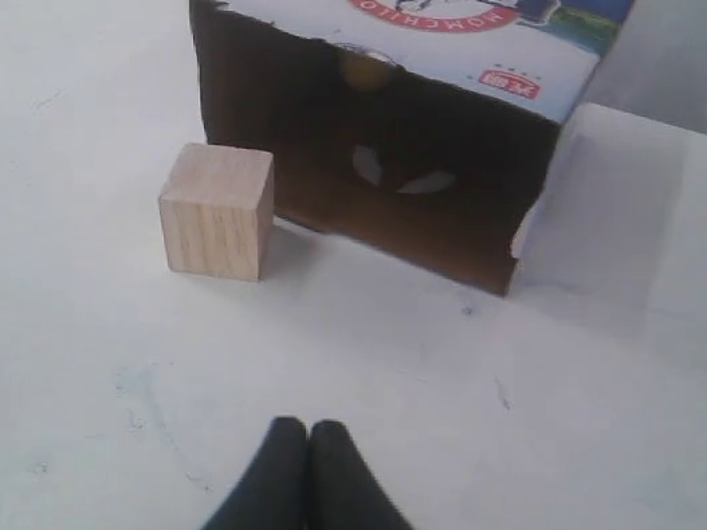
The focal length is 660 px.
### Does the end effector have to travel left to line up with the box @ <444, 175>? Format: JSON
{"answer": false}

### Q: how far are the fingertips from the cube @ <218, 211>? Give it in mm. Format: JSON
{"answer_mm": 286}

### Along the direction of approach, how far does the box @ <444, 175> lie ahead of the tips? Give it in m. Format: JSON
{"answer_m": 0.403}

